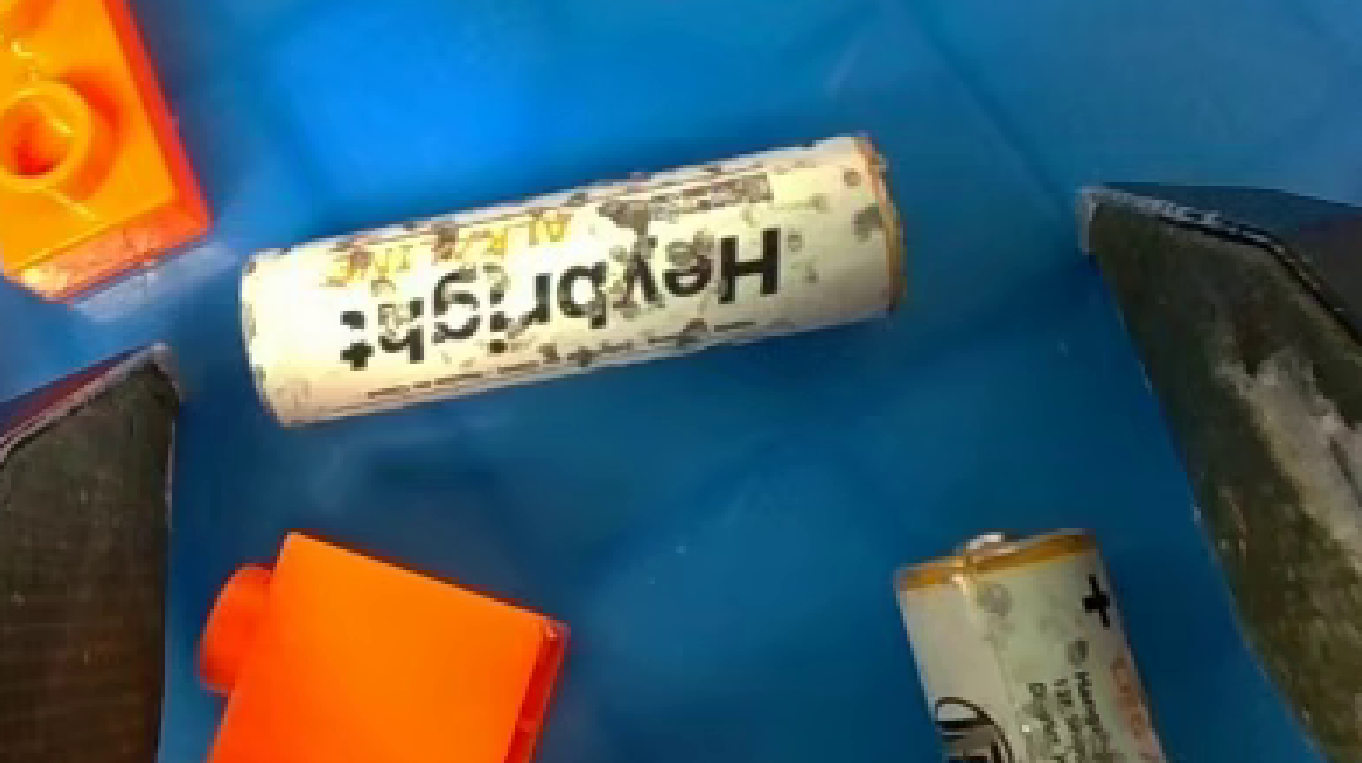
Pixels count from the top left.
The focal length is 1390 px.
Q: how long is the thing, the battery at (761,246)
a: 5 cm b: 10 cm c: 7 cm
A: a
